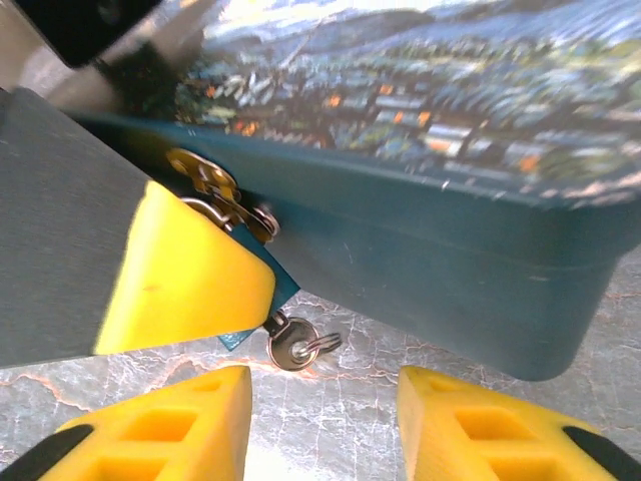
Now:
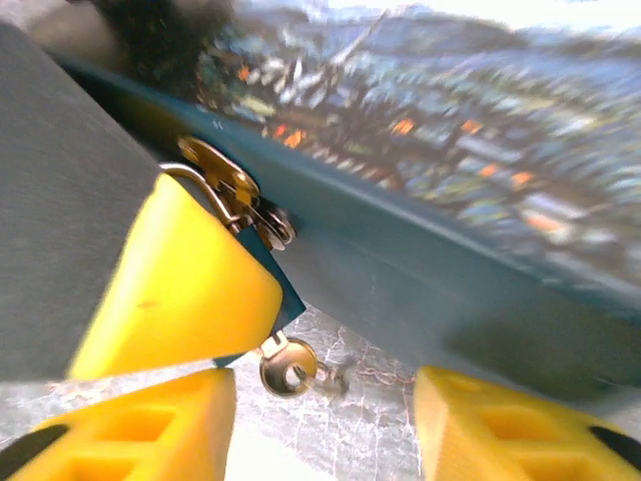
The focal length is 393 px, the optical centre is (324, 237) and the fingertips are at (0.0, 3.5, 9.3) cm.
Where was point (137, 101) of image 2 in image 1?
[132, 132]
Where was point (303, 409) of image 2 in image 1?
[322, 415]
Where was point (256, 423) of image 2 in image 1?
[279, 433]
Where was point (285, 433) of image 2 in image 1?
[307, 440]
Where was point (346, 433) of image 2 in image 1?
[363, 435]
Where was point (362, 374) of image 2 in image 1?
[374, 376]
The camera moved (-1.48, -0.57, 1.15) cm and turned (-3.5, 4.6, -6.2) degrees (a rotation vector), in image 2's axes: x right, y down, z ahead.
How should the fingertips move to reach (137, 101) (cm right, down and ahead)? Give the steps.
In image 1: (132, 132)
Lens distortion: small
With the camera's turn undone = (132, 132) rotated by (3.5, -4.6, 6.2) degrees = (102, 77)
Disparity in x = 102 - 137 = -35 px
Pixels from centre = 102 - 324 = -222 px
Depth = (focal length * move right - pixels from centre * move ahead) / disparity = (393 * (-1.48) - (-222) * 1.15) / (-35) = (-581.64 - (-255.3)) / (-35) = -326.34 / (-35) = 9.3 cm
Right of the camera = (x - centre x) * depth / focal length = (137 - 324) * 9.3 / 393 = -4.4 cm
Down from the camera = (y - centre y) * depth / focal length = (101 - 237) * 9.3 / 393 = -3.2 cm
From the fingertips = (right, down, depth) - fingertips = (-4.4, -3.2, 9.3) - (0.0, 3.5, 9.3) = (-4.4, -6.7, 0.0) cm
Between the fingers? no
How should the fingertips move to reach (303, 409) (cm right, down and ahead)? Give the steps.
In image 1: (322, 415)
Lens distortion: small
With the camera's turn undone = (322, 415) rotated by (3.5, -4.6, 6.2) degrees = (273, 385)
Disparity in x = 273 - 303 = -30 px
Pixels from centre = 273 - 324 = -51 px
Depth = (focal length * move right - pixels from centre * move ahead) / disparity = (393 * (-1.48) - (-51) * 1.15) / (-30) = (-581.64 - (-58.65)) / (-30) = -522.99 / (-30) = 17.4 cm
Right of the camera = (x - centre x) * depth / focal length = (303 - 324) * 17.4 / 393 = -0.9 cm
Down from the camera = (y - centre y) * depth / focal length = (409 - 237) * 17.4 / 393 = 7.6 cm
From the fingertips = (right, down, depth) - fingertips = (-0.9, 7.6, 17.4) - (0.0, 3.5, 9.3) = (-0.9, 4.1, 8.1) cm
Between the fingers? no
